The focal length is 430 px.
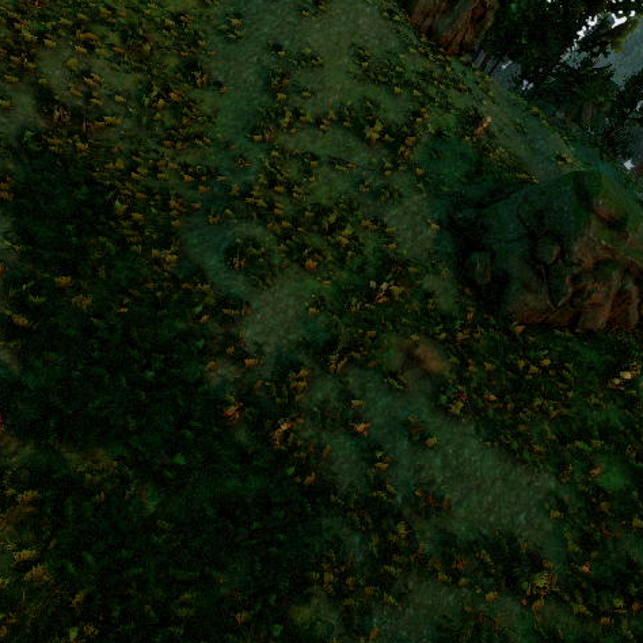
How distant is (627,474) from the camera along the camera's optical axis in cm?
1031

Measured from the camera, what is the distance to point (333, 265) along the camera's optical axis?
1114 cm

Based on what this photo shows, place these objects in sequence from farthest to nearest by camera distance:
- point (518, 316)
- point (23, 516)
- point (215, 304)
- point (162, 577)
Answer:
point (518, 316)
point (215, 304)
point (162, 577)
point (23, 516)

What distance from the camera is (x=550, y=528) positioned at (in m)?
9.61

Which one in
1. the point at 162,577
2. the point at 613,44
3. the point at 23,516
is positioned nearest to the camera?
the point at 23,516

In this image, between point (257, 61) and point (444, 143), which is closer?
point (257, 61)

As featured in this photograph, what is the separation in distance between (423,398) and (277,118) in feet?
27.6

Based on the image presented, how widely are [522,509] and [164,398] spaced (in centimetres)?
765

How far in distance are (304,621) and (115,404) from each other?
16.4 feet

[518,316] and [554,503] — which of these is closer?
[554,503]

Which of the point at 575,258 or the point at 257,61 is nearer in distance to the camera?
the point at 575,258

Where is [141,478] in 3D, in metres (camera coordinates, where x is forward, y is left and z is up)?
(7.06, 2.97, -2.56)

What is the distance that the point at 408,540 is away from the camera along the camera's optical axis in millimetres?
8819

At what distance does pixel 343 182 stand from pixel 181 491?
8874 mm

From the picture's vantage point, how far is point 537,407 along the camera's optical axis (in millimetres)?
10590

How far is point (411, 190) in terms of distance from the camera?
1251cm

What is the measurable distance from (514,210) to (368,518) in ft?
28.4

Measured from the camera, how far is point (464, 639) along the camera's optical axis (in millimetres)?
8402

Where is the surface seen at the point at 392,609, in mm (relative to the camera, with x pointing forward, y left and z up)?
(8347, -1265, -5259)

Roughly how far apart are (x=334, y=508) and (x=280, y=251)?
5814 millimetres

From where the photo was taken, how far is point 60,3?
10.2 m

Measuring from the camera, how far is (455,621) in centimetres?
849

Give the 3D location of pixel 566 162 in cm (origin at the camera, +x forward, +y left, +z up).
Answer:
(1601, -870, 575)
